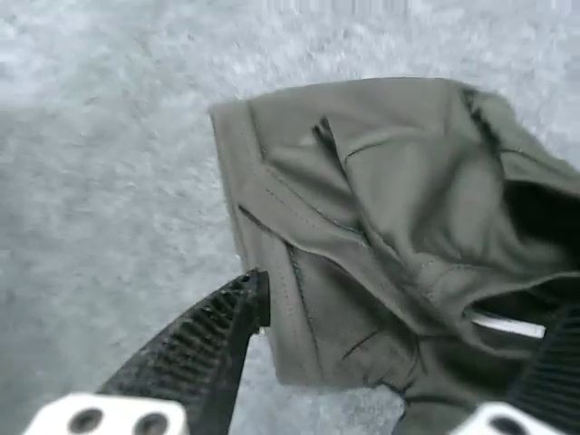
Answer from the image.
Of pixel (25, 396) and pixel (370, 29), the more distant from the viewpoint is pixel (370, 29).
The distance from pixel (183, 273) to pixel (371, 36) is 13.4 cm.
Pixel (138, 264) has a depth from the camera of 16.6 cm.
The distance between the lens and pixel (103, 355) is 16.0 cm.
